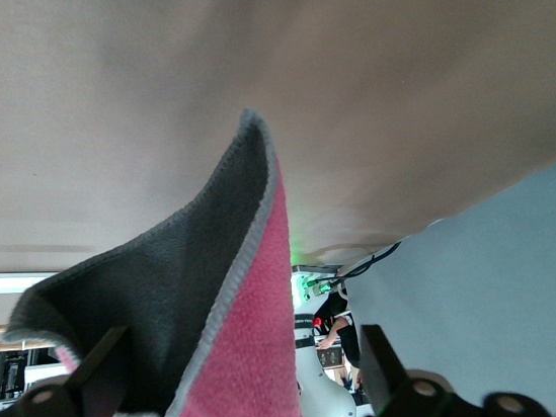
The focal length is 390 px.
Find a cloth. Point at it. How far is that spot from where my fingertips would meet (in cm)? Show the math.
Where the fingertips would meet: at (248, 330), depth: about 16.4 cm
Cloth: at (252, 369), depth: about 15.4 cm
Forward = object depth - fingertip depth = 15.4 - 16.4 = -1.0 cm
Right of the fingertips: about 0.2 cm
Down from the fingertips: about 1.2 cm
Distance = sqrt(forward^2 + right^2 + down^2) = sqrt((-1.0)^2 + 0.2^2 + 1.2^2) = 1.6 cm
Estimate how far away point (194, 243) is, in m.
0.18
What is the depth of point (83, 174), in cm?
49.0
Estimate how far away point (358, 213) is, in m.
0.77
